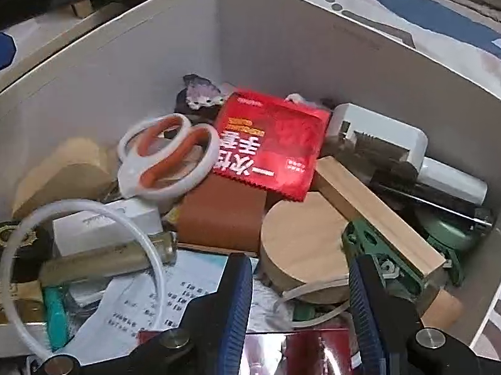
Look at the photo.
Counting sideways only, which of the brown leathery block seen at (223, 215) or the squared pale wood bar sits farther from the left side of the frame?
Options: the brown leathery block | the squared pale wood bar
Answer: the squared pale wood bar
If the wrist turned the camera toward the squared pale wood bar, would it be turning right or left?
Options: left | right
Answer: right
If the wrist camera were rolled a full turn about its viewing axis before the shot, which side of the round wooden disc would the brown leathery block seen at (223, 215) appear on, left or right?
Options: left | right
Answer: left
